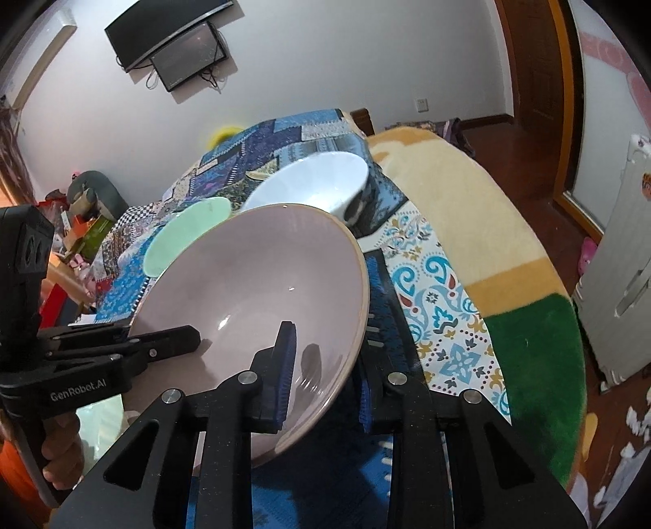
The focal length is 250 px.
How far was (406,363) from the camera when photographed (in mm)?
130

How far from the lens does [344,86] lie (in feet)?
3.90

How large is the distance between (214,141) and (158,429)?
5.305ft

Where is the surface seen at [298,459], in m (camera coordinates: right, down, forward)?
(-0.011, 0.105, 0.111)

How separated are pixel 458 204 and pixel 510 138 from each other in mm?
1913

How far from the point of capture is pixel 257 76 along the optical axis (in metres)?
1.07

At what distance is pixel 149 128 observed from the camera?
1115mm

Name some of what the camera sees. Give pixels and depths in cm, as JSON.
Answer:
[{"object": "green bowl", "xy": [186, 232], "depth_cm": 33.3}, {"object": "quilt", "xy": [439, 293], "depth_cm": 14.9}]

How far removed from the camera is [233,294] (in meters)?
0.17

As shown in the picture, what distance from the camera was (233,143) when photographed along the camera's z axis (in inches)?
28.12

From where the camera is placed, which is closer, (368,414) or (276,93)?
(368,414)

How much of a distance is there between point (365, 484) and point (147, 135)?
1800 millimetres

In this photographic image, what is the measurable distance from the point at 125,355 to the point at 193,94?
155.8 cm

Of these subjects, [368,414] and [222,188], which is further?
[222,188]

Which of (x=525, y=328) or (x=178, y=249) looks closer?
(x=525, y=328)

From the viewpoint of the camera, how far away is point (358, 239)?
227 mm

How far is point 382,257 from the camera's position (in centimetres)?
18.9

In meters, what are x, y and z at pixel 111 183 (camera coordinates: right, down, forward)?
(-1.438, -0.601, 1.224)
